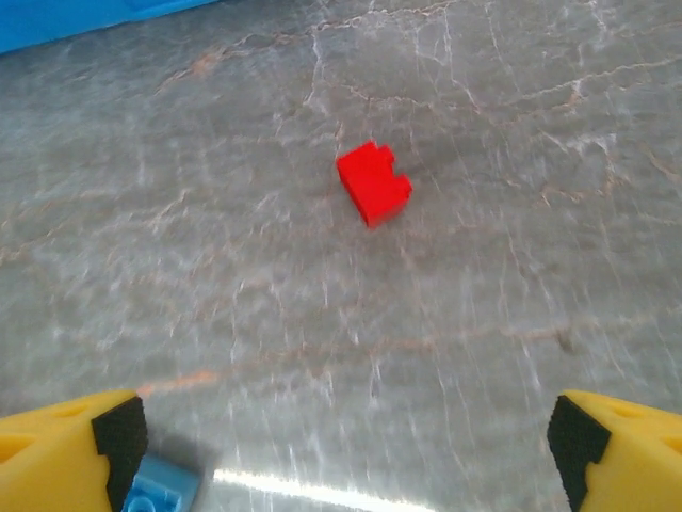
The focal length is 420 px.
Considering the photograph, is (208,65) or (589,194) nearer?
(589,194)

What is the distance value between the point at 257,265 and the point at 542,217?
14.6 cm

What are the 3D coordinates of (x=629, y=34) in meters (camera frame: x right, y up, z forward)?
(0.146, 0.112, 0.212)

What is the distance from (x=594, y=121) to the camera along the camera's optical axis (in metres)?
0.209

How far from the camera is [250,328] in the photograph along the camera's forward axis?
0.212m

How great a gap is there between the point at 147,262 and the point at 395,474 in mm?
166

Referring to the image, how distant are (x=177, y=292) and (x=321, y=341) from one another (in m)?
0.080

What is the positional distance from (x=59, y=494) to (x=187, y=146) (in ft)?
0.616

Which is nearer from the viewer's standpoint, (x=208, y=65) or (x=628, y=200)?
(x=628, y=200)

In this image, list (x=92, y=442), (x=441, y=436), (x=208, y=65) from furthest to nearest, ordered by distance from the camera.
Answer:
1. (x=208, y=65)
2. (x=441, y=436)
3. (x=92, y=442)

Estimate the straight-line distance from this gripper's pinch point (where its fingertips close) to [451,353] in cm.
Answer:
12.3

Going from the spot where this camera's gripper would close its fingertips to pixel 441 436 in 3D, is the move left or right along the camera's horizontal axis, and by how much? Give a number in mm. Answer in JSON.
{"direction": "right", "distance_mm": 46}

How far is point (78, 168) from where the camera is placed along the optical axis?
0.227m

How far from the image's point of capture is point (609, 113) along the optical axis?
0.209 meters

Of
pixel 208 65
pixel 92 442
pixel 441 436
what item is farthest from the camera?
pixel 208 65

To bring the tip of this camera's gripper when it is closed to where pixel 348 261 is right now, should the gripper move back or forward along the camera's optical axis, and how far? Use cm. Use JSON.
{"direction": "forward", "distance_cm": 11.8}

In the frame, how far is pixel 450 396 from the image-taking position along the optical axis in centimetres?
20.2

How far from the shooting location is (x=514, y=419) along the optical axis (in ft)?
0.654

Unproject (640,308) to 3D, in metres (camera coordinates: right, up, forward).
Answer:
(0.143, -0.027, 0.200)

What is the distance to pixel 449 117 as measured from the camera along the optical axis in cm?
21.5

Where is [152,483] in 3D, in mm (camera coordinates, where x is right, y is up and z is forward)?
(-87, -104, 186)

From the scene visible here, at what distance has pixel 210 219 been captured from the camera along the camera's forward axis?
219mm

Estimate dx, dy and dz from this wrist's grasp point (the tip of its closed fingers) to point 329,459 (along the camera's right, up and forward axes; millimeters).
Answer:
(-8, -66, 110)

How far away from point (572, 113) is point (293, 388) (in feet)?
0.651

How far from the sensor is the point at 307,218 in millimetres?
215

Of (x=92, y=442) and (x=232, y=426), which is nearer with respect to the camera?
(x=92, y=442)

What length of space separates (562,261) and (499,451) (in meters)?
0.097
